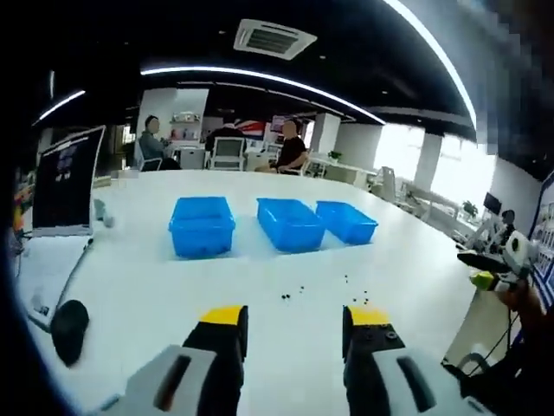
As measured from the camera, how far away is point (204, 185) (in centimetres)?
67.1

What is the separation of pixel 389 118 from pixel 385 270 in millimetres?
5246

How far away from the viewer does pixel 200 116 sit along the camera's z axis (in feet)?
9.73

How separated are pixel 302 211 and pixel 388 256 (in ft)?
0.84

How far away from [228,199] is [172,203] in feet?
0.62

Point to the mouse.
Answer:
(67, 327)

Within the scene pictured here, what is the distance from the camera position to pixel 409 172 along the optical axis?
4006 mm

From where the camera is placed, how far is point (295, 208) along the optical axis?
0.50m

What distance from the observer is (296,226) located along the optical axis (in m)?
0.35

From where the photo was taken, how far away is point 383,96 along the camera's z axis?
273.4 cm

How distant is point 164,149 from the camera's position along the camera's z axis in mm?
1990

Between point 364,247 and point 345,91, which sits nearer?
point 364,247

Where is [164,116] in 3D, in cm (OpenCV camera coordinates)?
(-262.0, -226.9, 266.0)

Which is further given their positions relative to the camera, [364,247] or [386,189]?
[386,189]

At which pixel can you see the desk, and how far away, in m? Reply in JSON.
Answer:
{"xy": [138, 286], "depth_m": 0.189}

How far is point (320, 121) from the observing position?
5115 mm

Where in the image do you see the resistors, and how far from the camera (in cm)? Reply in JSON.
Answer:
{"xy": [303, 290], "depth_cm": 27.0}

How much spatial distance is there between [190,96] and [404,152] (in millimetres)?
5440

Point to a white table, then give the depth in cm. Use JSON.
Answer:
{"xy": [156, 295], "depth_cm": 19.0}

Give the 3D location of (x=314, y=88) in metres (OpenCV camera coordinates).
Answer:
(0.541, -2.934, 3.129)

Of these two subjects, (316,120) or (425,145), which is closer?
(425,145)
